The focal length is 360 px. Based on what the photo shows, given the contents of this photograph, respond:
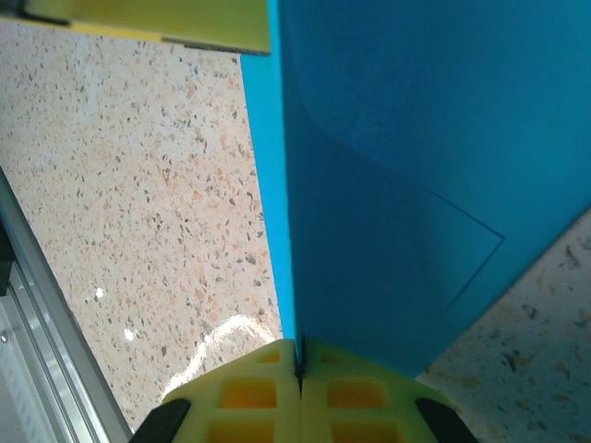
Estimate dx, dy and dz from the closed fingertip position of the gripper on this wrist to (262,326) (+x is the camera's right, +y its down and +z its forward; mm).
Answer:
(-13, -1, 28)

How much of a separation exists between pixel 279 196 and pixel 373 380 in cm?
6.0

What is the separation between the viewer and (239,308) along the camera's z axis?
0.127 m

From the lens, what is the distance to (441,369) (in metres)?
0.087

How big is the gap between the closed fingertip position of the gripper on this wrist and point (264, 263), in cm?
3.5

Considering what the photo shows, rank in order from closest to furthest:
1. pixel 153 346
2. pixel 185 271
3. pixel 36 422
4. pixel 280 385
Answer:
pixel 280 385
pixel 185 271
pixel 153 346
pixel 36 422

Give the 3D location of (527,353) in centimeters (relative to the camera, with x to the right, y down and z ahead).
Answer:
(4.9, 2.7, 7.5)

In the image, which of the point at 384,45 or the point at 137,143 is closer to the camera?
the point at 384,45

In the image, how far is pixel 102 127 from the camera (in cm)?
17.2

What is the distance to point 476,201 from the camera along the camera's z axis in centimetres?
7.8

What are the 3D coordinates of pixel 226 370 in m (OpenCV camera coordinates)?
(-0.014, 0.030, 0.074)

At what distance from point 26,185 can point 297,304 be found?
0.230m

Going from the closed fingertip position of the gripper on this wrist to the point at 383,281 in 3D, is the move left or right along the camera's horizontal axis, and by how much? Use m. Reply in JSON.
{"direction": "right", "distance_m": 0.021}

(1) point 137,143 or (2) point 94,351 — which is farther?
(2) point 94,351

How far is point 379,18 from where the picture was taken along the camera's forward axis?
0.281 feet

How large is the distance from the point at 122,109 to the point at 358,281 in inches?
5.18

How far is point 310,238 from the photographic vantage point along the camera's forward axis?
10.5 cm

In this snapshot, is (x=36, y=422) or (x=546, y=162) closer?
(x=546, y=162)

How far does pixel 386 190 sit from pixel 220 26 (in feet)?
0.180

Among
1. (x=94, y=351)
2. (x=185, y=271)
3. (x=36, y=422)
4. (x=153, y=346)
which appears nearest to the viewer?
(x=185, y=271)

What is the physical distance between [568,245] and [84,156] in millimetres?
205

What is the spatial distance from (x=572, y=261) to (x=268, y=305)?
0.082 meters

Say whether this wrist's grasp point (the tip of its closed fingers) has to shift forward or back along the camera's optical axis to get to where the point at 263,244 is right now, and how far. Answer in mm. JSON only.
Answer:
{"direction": "forward", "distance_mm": 24}

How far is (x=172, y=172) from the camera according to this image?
0.142 metres

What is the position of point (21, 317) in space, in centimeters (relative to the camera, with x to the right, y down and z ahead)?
(-20.9, 7.0, 27.2)

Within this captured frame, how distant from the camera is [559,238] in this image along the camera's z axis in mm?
70

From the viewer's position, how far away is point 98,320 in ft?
0.641
